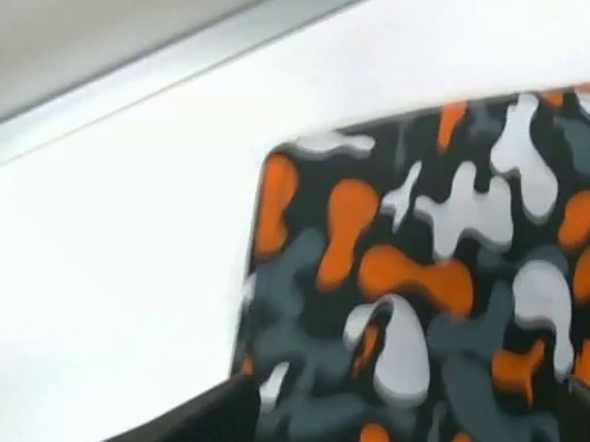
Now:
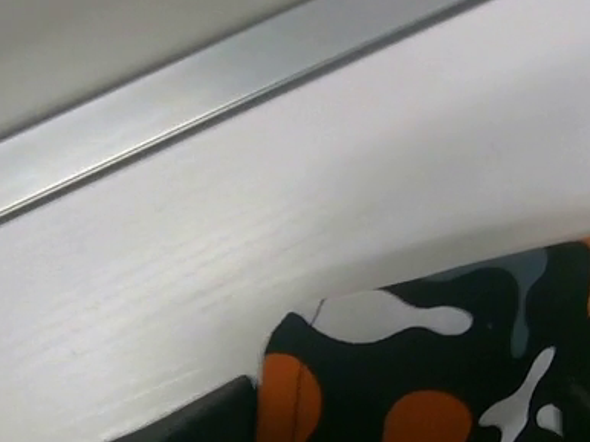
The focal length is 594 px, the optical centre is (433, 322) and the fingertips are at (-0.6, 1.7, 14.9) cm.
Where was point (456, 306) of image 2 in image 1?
[366, 134]
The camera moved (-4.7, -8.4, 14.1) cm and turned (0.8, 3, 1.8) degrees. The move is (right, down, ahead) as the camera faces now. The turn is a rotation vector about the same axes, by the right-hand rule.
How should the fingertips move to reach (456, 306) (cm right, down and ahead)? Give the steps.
In image 1: (366, 134)
Lens distortion: small
Corrected for the turn = (366, 134) rotated by (-0.8, -3, -1.8) degrees = (329, 144)
Parallax in y = 144 - 306 = -162 px
Pixels from centre = 144 - 322 = -178 px
Depth = (focal length * move down - pixels from centre * move ahead) / parallax = (594 * (-8.4) - (-178) * 14.1) / (-162) = (-4989.6 - (-2509.8)) / (-162) = -2479.8 / (-162) = 15.3 cm
Right of the camera = (x - centre x) * depth / focal length = (456 - 433) * 15.3 / 594 = 0.6 cm
Down from the camera = (y - centre y) * depth / focal length = (306 - 322) * 15.3 / 594 = -0.4 cm
From the fingertips = (right, down, depth) - fingertips = (0.6, -0.4, 15.3) - (-0.6, 1.7, 14.9) = (1.2, -2.1, 0.4) cm
Is that point where the fingertips would close? no
